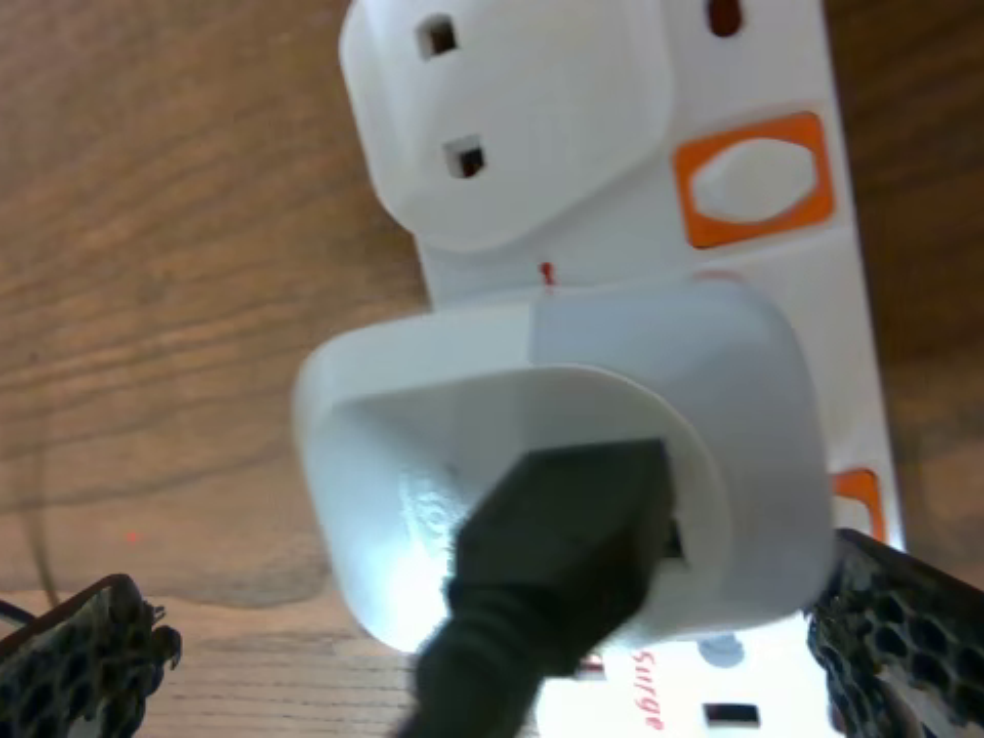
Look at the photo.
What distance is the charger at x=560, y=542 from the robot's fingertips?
roughly 50 millimeters
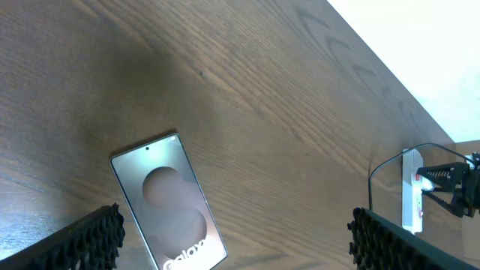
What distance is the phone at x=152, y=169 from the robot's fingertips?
roughly 191 millimeters
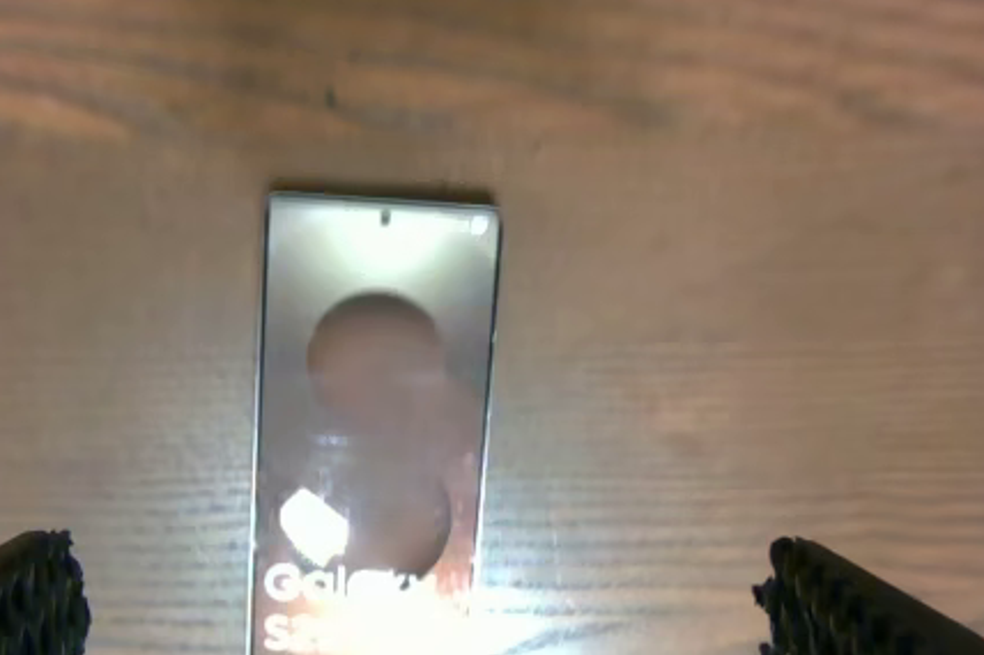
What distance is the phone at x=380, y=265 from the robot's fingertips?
roughly 159 millimeters
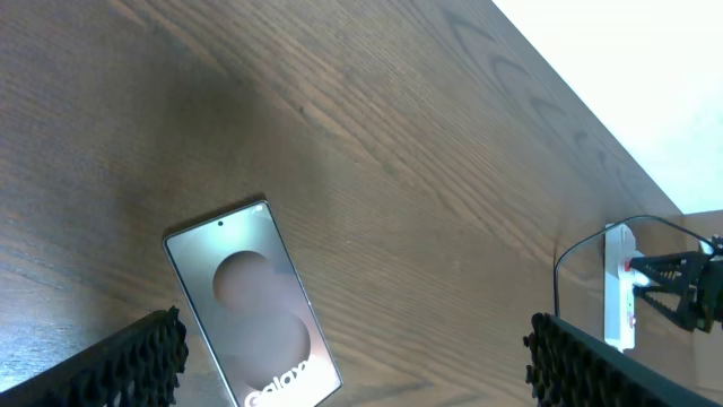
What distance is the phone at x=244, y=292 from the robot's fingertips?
roughly 197 millimeters
